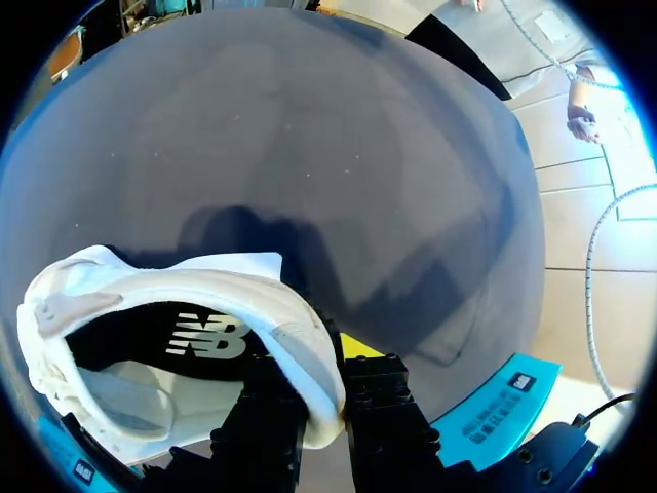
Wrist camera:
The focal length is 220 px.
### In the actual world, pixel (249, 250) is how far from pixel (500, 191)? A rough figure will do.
390 mm

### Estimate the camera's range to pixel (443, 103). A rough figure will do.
235 mm

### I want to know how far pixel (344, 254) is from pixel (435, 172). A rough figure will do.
151 mm

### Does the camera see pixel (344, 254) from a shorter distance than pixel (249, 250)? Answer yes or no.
no

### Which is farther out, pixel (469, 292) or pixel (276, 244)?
pixel (469, 292)

